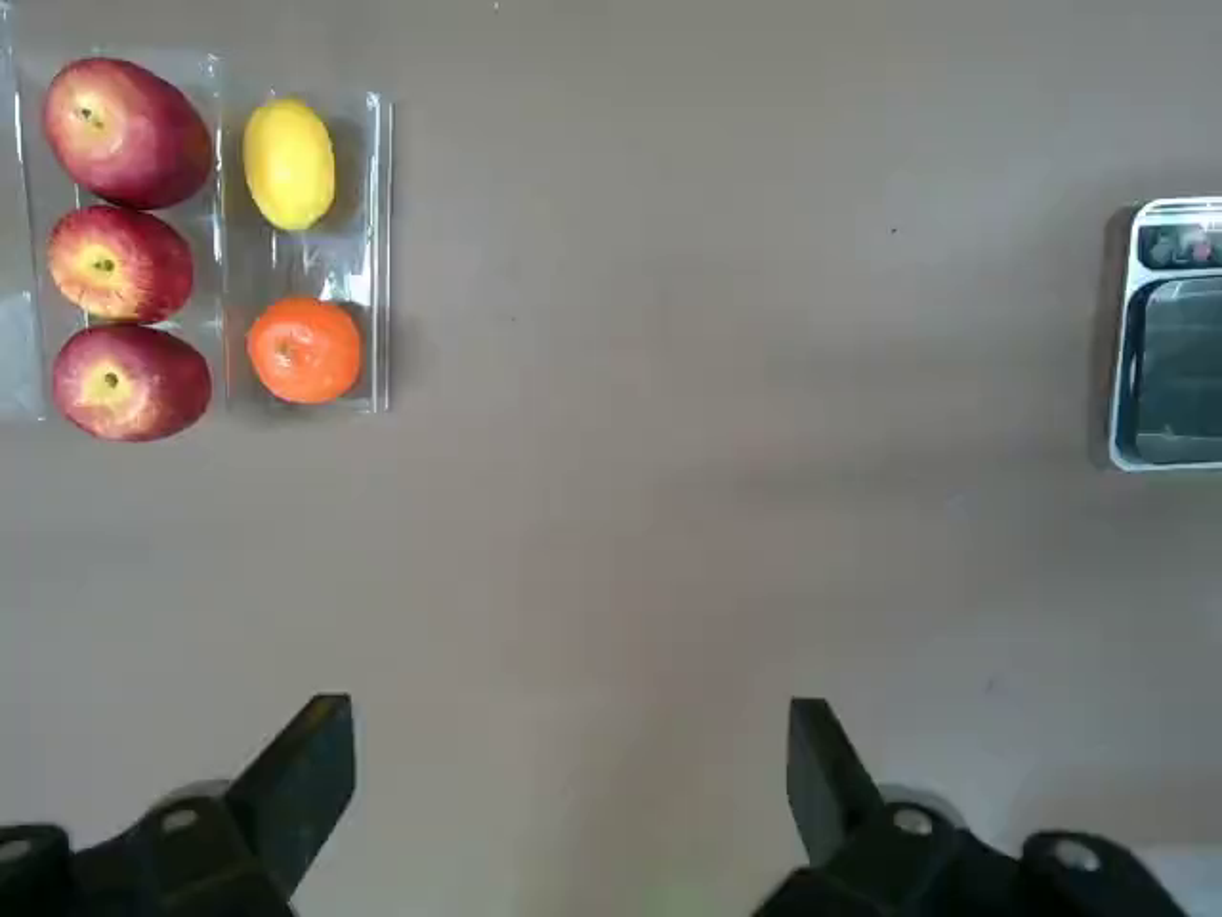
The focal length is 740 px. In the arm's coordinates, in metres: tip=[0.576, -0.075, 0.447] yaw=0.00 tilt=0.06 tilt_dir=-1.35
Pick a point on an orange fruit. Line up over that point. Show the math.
Orange fruit: at (302, 344)
Where the gripper would land: (605, 431)
Error right in the image ~ -0.201 m
Error up in the image ~ 0.071 m
Image right, in the arm's axes = (cos(yaw), sin(yaw)) = (cos(0.00), sin(0.00)) = (1.000, 0.000)
Image up, in the arm's axes = (-sin(yaw), cos(yaw)) = (0.000, 1.000)
Move = error right * image right + error up * image up = -0.201 * (1.000, 0.000) + 0.071 * (0.000, 1.000) = (-0.201, 0.071) m
Target = tip + move = (0.576, -0.075) + (-0.201, 0.071) = (0.375, -0.004) m
Length of the move = sqrt((-0.201)**2 + 0.071**2) = 0.213 m
Lined up before moving (within 0.02 m)? 0.213 >= 0.02, so no
